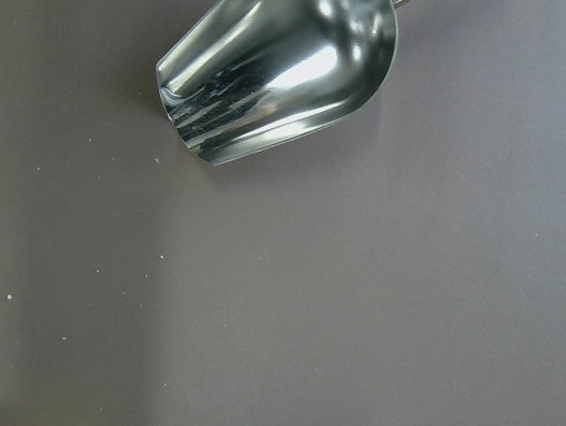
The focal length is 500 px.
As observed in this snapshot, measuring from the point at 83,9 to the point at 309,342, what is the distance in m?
0.26

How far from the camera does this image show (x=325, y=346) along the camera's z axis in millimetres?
337

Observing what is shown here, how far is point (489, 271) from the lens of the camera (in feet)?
1.10

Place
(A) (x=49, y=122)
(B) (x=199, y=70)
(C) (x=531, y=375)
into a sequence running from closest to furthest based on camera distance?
(B) (x=199, y=70) < (A) (x=49, y=122) < (C) (x=531, y=375)

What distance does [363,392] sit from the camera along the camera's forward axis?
0.34m

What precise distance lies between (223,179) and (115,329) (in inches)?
4.86

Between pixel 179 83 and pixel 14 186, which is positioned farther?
pixel 14 186

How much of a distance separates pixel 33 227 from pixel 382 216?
228 mm

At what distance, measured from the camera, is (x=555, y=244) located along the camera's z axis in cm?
33.5

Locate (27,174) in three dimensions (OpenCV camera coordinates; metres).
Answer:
(-0.164, -0.024, 0.321)

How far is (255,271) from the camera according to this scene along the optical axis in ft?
1.08

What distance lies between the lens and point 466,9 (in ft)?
1.05

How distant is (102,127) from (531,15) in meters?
0.29

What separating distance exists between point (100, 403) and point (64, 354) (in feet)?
0.14

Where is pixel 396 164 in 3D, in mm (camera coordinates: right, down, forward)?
(75, -32, 327)

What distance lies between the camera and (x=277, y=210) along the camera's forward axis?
12.91 inches

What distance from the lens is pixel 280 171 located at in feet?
1.07

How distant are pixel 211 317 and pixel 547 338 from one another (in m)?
0.23

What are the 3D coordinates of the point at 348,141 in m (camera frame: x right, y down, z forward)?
(0.043, -0.047, 0.325)

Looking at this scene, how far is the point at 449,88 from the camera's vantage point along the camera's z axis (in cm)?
32.3

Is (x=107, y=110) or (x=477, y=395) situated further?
(x=477, y=395)

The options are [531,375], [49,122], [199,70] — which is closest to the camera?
[199,70]

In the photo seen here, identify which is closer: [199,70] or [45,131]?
[199,70]
